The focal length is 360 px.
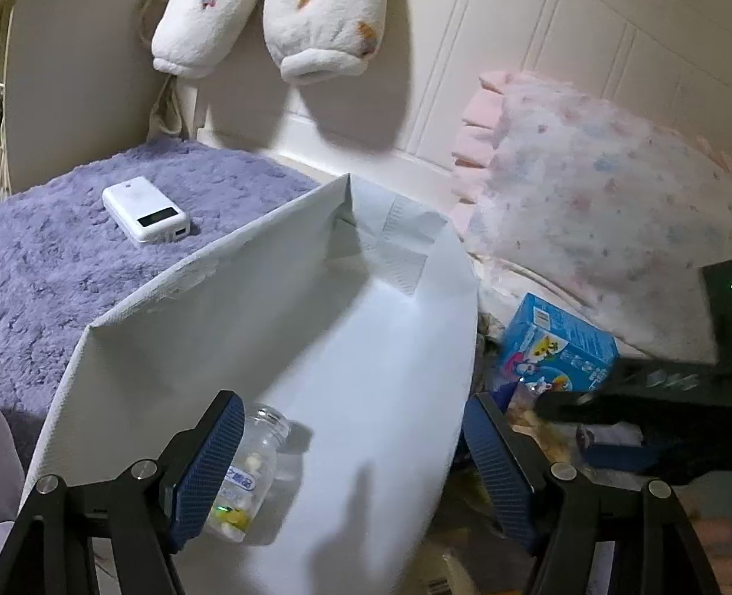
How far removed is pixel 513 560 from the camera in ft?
0.564

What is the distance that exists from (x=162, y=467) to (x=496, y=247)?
0.361 m

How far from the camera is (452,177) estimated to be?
428 mm

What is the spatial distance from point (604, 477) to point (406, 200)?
304 millimetres

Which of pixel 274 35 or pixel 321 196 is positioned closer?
pixel 321 196

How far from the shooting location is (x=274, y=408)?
229mm

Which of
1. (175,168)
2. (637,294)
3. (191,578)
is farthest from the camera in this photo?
(175,168)

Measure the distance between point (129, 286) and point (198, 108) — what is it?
44.6cm

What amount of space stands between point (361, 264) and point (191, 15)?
41.0 cm

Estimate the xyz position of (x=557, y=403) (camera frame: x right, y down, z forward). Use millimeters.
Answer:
(101, 55, 166)

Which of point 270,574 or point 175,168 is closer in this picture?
point 270,574

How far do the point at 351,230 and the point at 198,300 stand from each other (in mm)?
174

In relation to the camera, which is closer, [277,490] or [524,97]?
[277,490]

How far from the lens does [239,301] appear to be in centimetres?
22.9

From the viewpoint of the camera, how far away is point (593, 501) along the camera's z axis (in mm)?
59

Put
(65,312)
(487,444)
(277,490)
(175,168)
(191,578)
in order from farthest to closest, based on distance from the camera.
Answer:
1. (175,168)
2. (65,312)
3. (277,490)
4. (191,578)
5. (487,444)

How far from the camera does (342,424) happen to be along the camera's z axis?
23.4cm

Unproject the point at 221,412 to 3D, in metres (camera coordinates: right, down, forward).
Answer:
(-0.041, 0.033, 0.094)

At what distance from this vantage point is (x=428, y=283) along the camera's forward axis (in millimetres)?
320

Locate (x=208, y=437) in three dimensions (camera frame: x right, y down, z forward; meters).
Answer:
(-0.041, 0.036, 0.083)

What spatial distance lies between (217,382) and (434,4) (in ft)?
1.608

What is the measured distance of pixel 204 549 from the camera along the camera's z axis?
143 mm

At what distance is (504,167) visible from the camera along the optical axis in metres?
0.347
